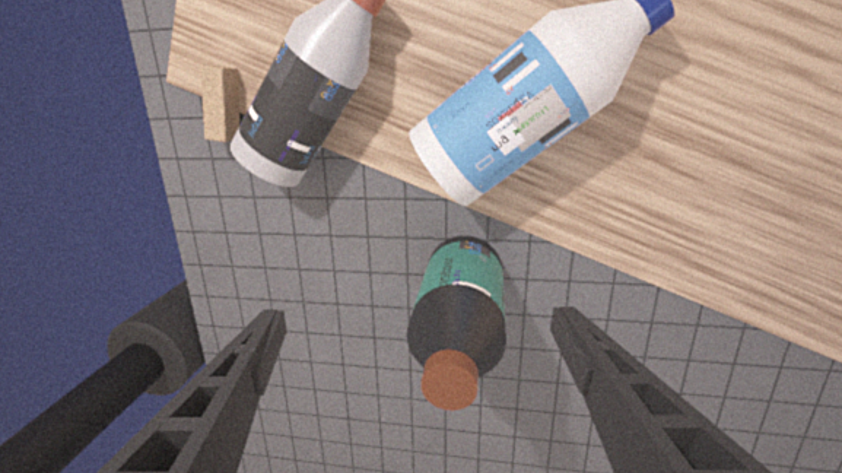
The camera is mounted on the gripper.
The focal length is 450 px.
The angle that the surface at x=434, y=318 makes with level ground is 60°.
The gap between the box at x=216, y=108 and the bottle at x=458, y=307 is 18.5 centimetres.
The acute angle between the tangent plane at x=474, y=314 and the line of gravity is 30°.
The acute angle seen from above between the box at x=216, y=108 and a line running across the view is 82°.
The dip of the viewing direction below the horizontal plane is 69°.
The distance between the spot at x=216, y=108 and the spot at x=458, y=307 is 23.7 centimetres.
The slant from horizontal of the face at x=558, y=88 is 6°.
